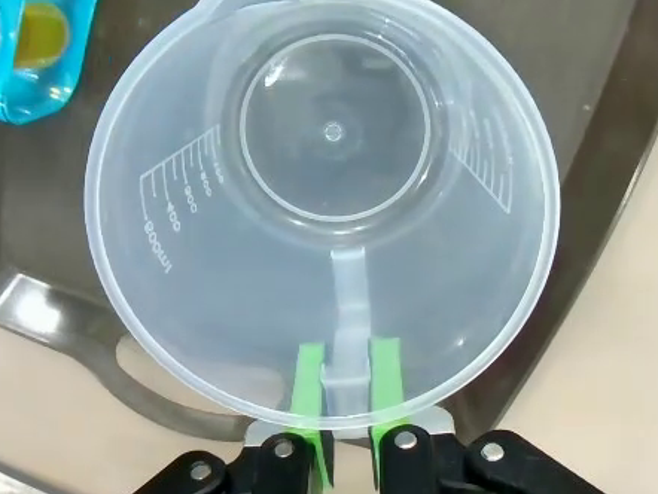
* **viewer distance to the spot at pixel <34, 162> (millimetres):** 223
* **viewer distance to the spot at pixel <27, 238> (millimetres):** 239
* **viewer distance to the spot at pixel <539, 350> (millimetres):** 226
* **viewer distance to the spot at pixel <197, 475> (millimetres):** 97
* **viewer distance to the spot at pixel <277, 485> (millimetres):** 94
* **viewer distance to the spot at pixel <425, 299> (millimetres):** 146
